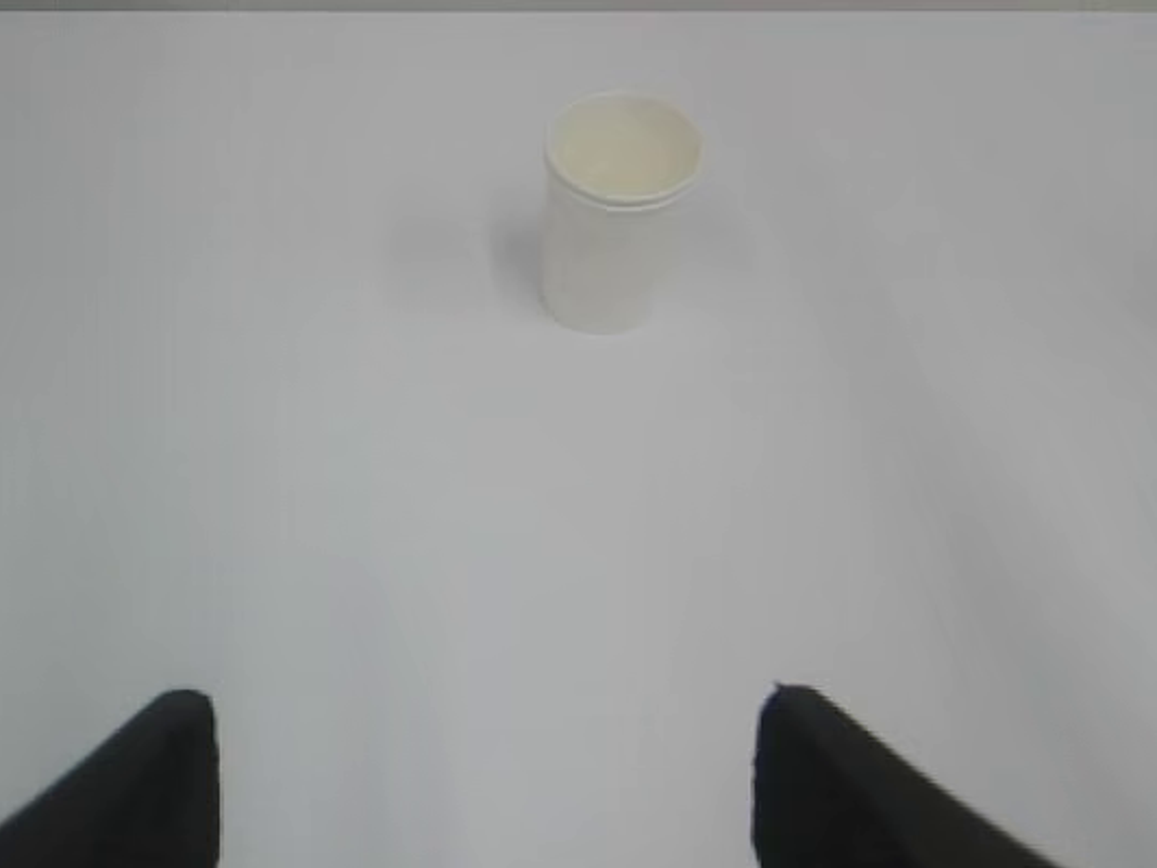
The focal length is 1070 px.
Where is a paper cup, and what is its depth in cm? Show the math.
Position in the image: (618, 209)
Endpoints: (613, 331), (626, 94)
Span in pixels = sqrt((626 - 613)^2 + (331 - 94)^2) = 237 px
True span ≈ 10.4 cm
Distance = focal length * true span / span in pixels = 1070 * 10.4 / 237 = 47.0 cm
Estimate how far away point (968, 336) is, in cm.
52.1
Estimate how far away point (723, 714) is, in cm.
38.9
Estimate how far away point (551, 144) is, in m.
0.455
